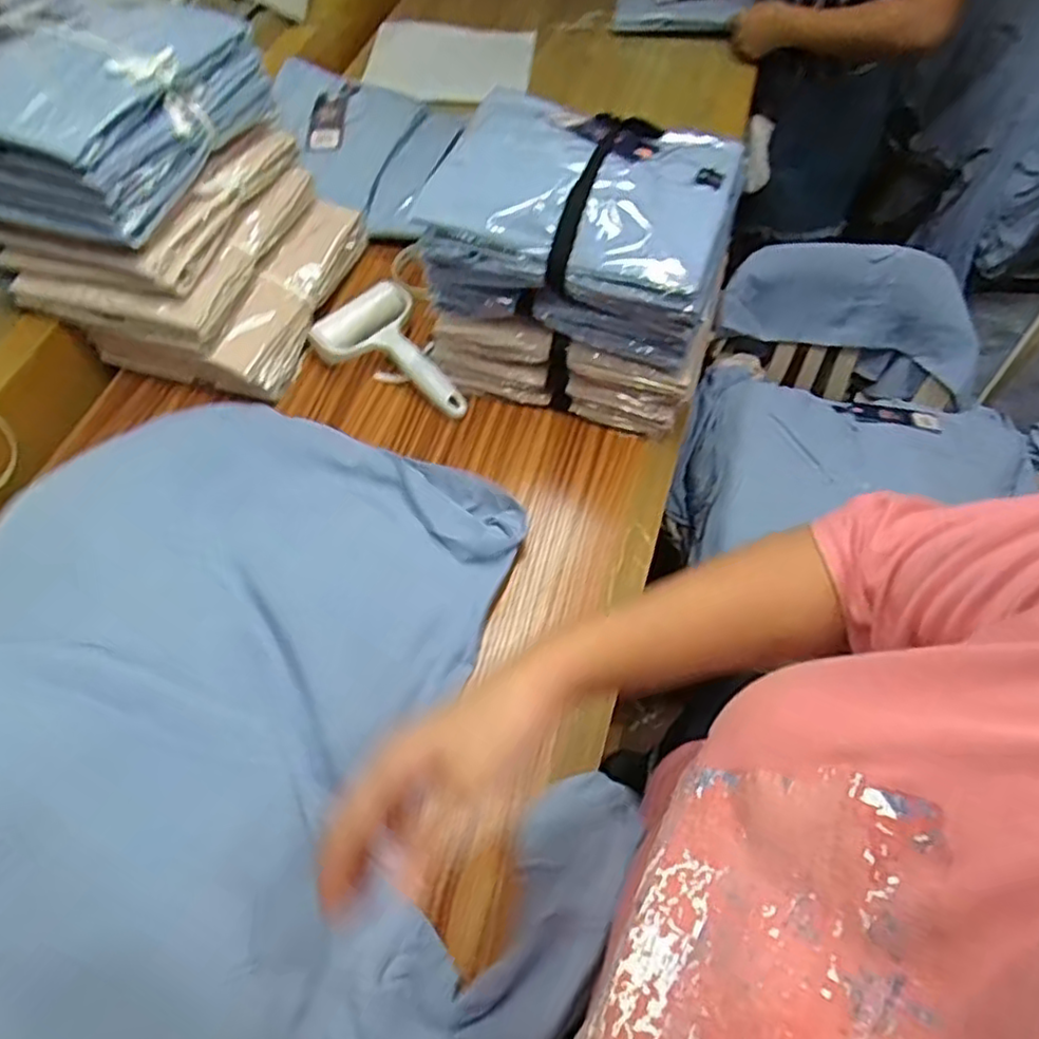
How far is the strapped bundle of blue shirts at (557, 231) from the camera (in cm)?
64.5
